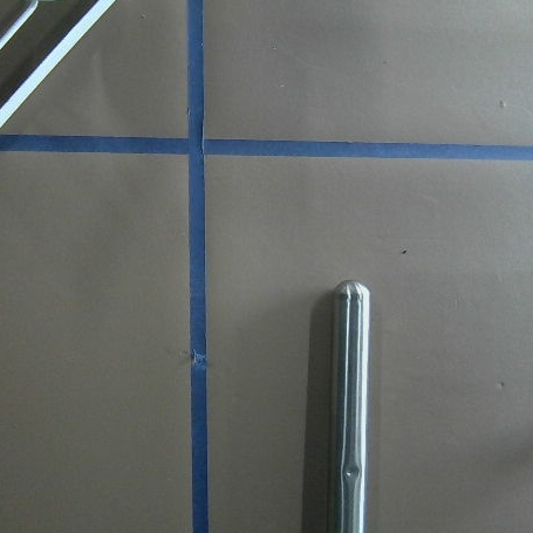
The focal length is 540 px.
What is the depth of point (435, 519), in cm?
36.9
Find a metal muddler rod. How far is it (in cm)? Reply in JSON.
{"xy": [352, 294], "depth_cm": 34.1}
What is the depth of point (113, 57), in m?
0.33
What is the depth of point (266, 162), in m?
0.35
